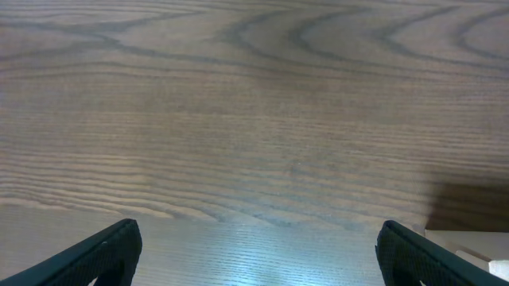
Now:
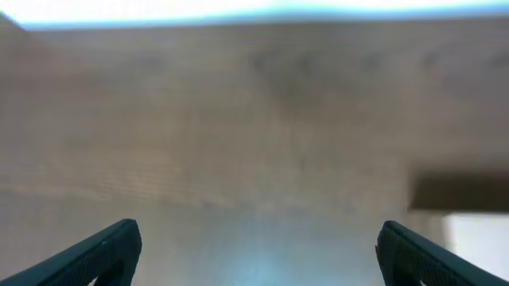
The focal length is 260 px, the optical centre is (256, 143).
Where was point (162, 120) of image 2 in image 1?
[117, 112]
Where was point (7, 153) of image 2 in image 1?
out of view
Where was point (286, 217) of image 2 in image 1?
[274, 235]
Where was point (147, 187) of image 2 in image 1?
[104, 198]
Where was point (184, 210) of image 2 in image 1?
[150, 226]
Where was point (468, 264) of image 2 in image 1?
on the gripper
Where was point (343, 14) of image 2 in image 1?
out of view
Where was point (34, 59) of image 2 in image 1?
out of view
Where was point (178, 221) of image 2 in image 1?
[144, 239]
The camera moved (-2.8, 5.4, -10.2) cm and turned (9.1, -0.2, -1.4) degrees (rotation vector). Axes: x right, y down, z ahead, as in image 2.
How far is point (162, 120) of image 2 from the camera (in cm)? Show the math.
Match in image 1: (117, 112)
Lens distortion: small
Corrected for the turn = (117, 112) rotated by (-9.1, 0.2, 1.4) degrees = (119, 150)
Disparity in x = 119 − 162 = -43 px
Pixels from centre = 119 − 256 = -137 px
Depth = (focal length × move right − pixels from centre × move ahead) ÷ disparity = (260 × (-2.8) − (-137) × (-10.2)) ÷ (-43) = (-728 − 1397.4) ÷ (-43) = -2125.4 ÷ (-43) = 49.4 cm
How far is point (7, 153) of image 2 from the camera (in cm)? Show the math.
Match in image 1: out of view, so can't triangulate
Depth ≈ 51.3 cm
